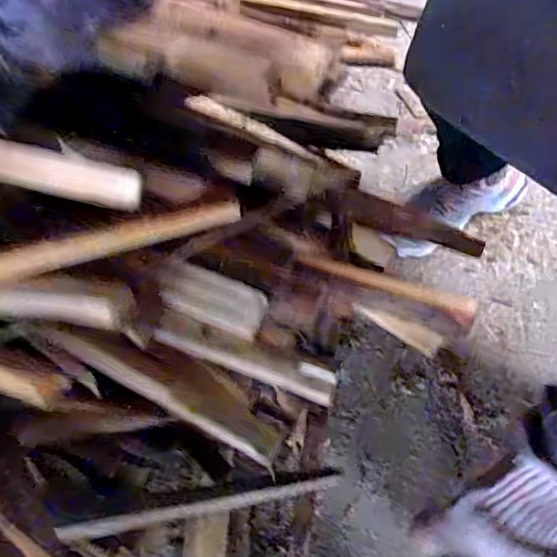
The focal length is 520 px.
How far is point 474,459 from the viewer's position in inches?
22.26

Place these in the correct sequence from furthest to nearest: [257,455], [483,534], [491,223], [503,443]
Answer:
[491,223]
[503,443]
[483,534]
[257,455]

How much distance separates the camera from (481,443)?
0.575 metres

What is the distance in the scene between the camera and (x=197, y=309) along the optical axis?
276 mm

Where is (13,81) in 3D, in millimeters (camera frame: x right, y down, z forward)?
(-121, -90, 242)

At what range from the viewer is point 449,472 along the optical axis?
560mm

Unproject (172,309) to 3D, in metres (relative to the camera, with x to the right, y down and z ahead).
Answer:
(-0.055, 0.016, 0.272)

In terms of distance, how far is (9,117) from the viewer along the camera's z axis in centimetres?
25.2

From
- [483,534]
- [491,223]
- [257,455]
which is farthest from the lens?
[491,223]

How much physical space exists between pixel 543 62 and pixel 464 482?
421mm

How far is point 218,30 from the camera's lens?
0.388m

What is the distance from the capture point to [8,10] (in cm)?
21.4

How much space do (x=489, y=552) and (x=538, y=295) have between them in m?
0.463

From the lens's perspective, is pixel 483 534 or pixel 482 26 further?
pixel 482 26

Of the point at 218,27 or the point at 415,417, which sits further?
the point at 415,417

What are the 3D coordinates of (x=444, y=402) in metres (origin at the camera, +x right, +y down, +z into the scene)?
(0.195, 0.146, 0.602)

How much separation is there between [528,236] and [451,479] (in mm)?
356

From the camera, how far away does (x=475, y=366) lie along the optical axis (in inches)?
24.66

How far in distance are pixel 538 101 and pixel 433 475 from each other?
0.396 m

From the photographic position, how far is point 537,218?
73.1 centimetres

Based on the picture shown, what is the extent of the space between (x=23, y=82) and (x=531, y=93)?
12.42 inches

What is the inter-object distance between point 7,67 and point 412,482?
1.730ft
